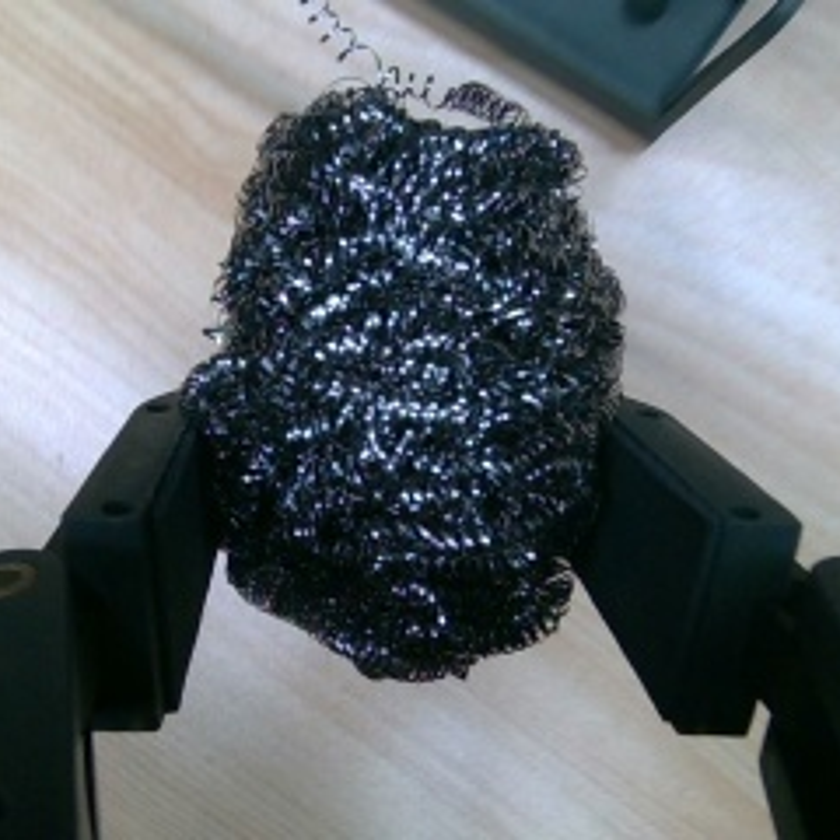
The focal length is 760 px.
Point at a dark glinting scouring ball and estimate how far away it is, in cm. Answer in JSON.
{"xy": [400, 397], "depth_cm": 7.2}
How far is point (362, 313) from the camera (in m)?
0.073
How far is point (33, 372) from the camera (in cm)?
20.2
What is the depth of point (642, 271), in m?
0.186
